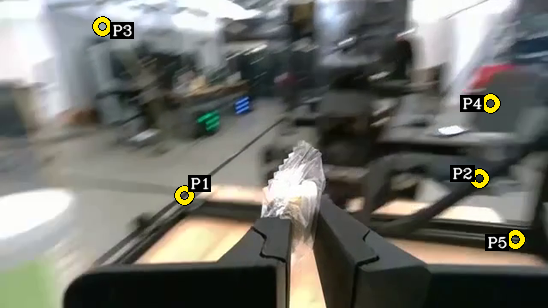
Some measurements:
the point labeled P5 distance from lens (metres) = 0.52
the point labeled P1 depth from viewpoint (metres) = 2.72
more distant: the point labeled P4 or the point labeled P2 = point labeled P4
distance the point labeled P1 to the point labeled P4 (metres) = 2.59
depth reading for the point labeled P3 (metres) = 4.88
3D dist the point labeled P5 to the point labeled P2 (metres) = 0.15
